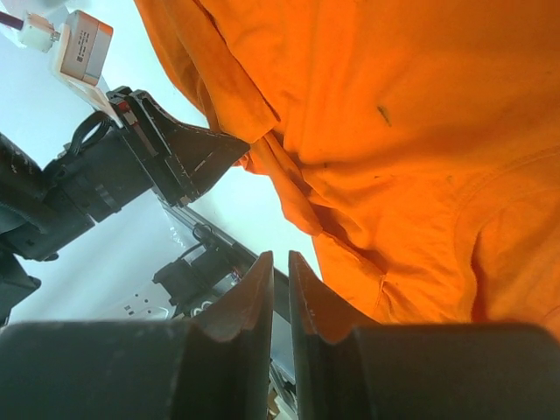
Of pixel <288, 233> and pixel <406, 285>, which lies nearer to the camera? Reply in plain English.
It looks like pixel <406, 285> is nearer.
Is distance camera to pixel <334, 269> smaller than 10 centimetres? Return a boolean.
False
What is the distance between the camera and pixel <221, 51>? Reply in plain English.
Looks like 27.3 centimetres.
Depth estimate for pixel <501, 115>, please. Reply in plain English.
I'd estimate 15.6 centimetres.
Camera-to-pixel <225, 62> range? Reply in plain English.
Pixel <225, 62> sits about 27.5 centimetres away.
What's the range from the camera to pixel <109, 80>? Reply in plain English.
62.7 centimetres or so.
Pixel <288, 233> and pixel <109, 80>: distance? Reply in plain English.
Estimated: 47.4 centimetres.
